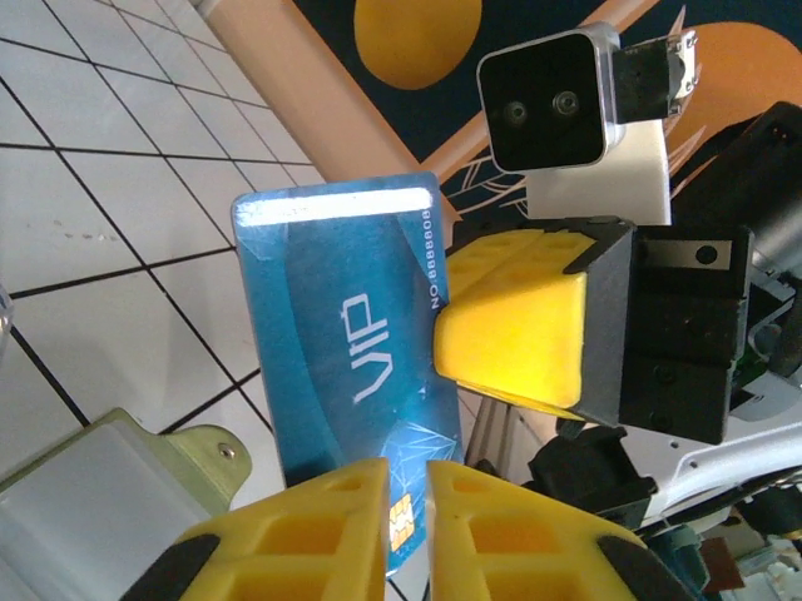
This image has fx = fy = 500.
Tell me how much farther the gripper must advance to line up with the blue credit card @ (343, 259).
around 1.5 cm
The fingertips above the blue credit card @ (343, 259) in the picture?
no
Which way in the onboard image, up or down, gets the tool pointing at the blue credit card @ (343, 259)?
up
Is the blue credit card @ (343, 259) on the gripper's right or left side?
left
